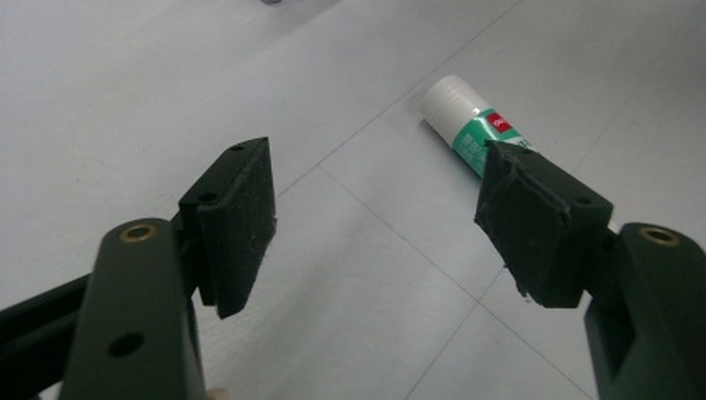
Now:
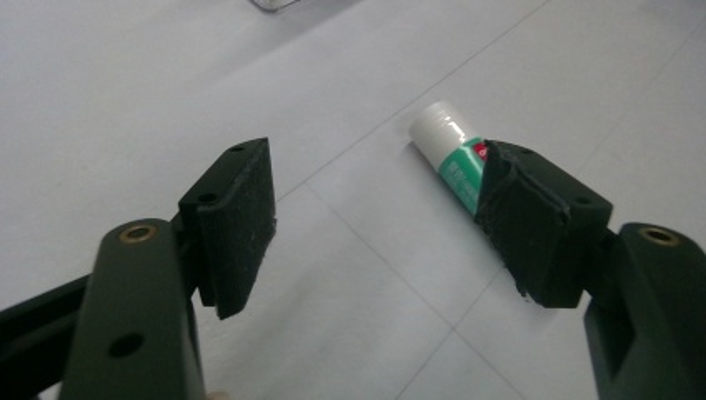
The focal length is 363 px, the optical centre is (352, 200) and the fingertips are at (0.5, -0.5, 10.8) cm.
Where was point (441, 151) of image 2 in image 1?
[455, 124]
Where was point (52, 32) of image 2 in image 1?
[61, 35]
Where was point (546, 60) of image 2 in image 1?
[555, 32]
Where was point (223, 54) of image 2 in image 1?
[229, 46]
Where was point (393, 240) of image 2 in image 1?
[411, 217]
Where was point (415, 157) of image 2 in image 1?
[428, 134]
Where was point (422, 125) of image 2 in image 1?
[433, 101]
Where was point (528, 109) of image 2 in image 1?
[540, 80]
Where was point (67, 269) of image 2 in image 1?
[90, 260]
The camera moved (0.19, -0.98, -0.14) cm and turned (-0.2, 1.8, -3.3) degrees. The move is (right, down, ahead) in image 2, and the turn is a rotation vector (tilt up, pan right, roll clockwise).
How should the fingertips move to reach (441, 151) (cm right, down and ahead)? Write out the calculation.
Same point in image 1: (455, 124)
Lens distortion: small
With the camera's turn undone = (455, 124) rotated by (0.2, -1.8, 3.3) degrees = (447, 129)
Shift in y = 129 − 151 = -22 px
Pixels from centre = 129 − 200 = -71 px
Depth = (focal length × move down − pixels from centre × move ahead) / shift = (363 × (-0.98) − (-71) × (-0.14)) / (-22) = (-355.74 − 9.94) / (-22) = -365.68 / (-22) = 16.6 cm
Right of the camera = (x − centre x) × depth / focal length = (441 − 352) × 16.6 / 363 = 4.1 cm
Down from the camera = (y − centre y) × depth / focal length = (151 − 200) × 16.6 / 363 = -2.2 cm
From the fingertips = (right, down, depth) − fingertips = (4.1, -2.2, 16.6) − (0.5, -0.5, 10.8) = (3.6, -1.7, 5.8) cm
Between the fingers? no
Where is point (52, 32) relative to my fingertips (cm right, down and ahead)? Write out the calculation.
Same point in image 1: (61, 35)
Lens distortion: small
With the camera's turn undone = (61, 35) rotated by (0.2, -1.8, 3.3) degrees = (52, 12)
Shift in y = 12 − 32 = -20 px
Pixels from centre = 12 − 200 = -188 px
Depth = (focal length × move down − pixels from centre × move ahead) / shift = (363 × (-0.98) − (-188) × (-0.14)) / (-20) = (-355.74 − 26.32) / (-20) = -382.06 / (-20) = 19.1 cm
Right of the camera ≈ -16.0 cm
Down from the camera ≈ -8.9 cm
From the fingertips = (right, down, depth) − fingertips = (-16.0, -8.9, 19.1) − (0.5, -0.5, 10.8) = (-16.5, -8.4, 8.3) cm
Between the fingers? no
